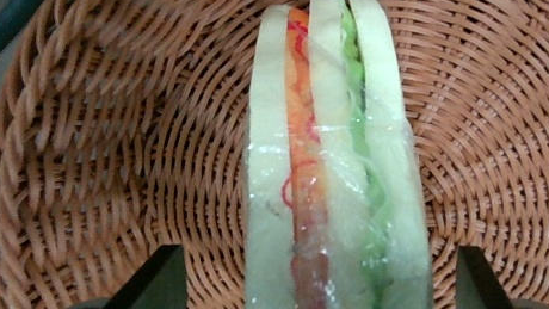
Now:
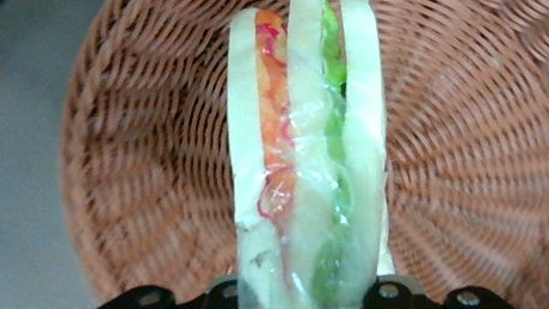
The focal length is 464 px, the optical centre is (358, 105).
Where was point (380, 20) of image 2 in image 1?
[415, 23]
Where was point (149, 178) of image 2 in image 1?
[108, 211]
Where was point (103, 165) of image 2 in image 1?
[44, 194]
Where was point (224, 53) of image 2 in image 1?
[216, 54]
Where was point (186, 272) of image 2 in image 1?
out of view
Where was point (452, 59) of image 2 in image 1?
[503, 73]
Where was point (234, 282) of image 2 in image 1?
on the gripper
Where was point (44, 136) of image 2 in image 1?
out of view
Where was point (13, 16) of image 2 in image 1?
out of view
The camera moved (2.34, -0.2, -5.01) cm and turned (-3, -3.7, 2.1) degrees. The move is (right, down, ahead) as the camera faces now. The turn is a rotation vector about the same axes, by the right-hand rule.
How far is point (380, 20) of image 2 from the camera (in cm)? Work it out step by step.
Match in image 1: (415, 23)
Lens distortion: small
Corrected for the turn = (415, 23) rotated by (3, 3.7, -2.1) degrees = (443, -6)
Parallax in x = 443 − 380 = 63 px
Pixels from centre = 443 − 358 = 85 px
Depth = (focal length × move right − pixels from centre × move ahead) / parallax = (464 × 2.34 − 85 × (-5.01)) / 63 = (1085.76 − (-425.85)) / 63 = 1511.61 / 63 = 24.0 cm
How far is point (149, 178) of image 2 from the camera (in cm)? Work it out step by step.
Match in image 1: (108, 211)
Lens distortion: small
Corrected for the turn = (108, 211) rotated by (3, 3.7, -2.1) degrees = (151, 191)
Parallax in y = 191 − 178 = 13 px
Pixels from centre = 191 − 105 = 86 px
Depth = (focal length × move down − pixels from centre × move ahead) / parallax = (464 × (-0.2) − 86 × (-5.01)) / 13 = (-92.8 − (-430.86)) / 13 = 338.06 / 13 = 26.0 cm
